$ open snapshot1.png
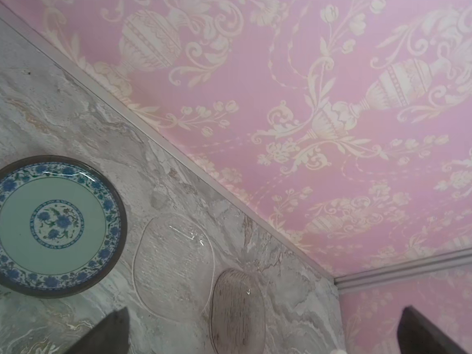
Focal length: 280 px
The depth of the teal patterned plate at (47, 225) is 311 mm.
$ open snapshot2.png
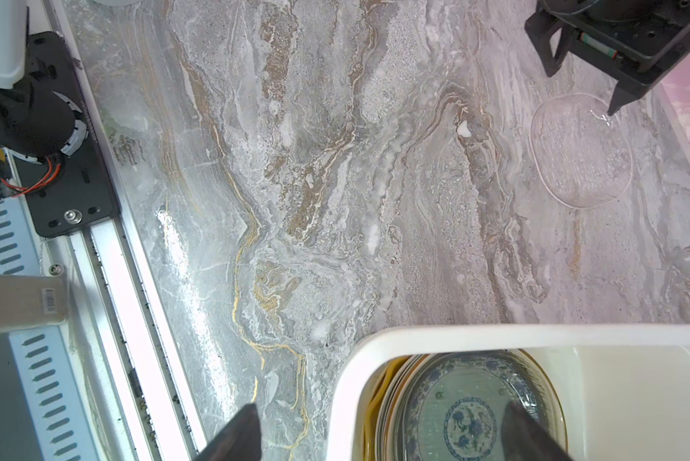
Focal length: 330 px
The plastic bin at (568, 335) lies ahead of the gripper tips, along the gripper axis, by 102 mm.
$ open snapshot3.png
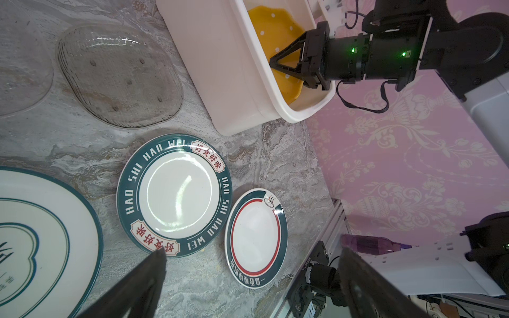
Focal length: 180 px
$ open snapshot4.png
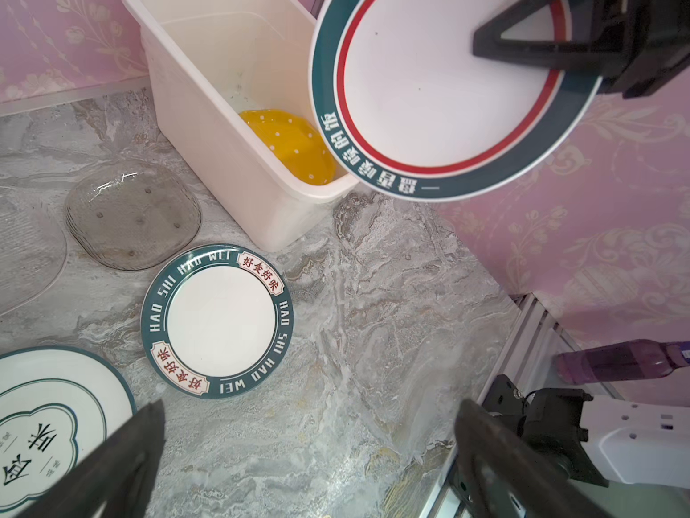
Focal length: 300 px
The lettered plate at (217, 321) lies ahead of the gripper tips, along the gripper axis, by 235 mm.
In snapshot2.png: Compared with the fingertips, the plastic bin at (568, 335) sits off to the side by 123 mm to the right.
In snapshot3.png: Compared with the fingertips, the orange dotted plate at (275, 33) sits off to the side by 43 mm to the right.
